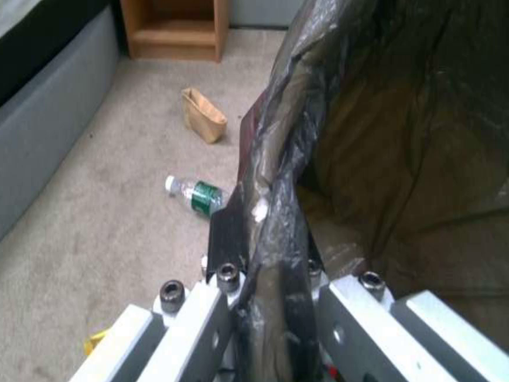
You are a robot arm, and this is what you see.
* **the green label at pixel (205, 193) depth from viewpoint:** 67.5 centimeters
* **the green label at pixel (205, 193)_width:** 5.1 centimeters
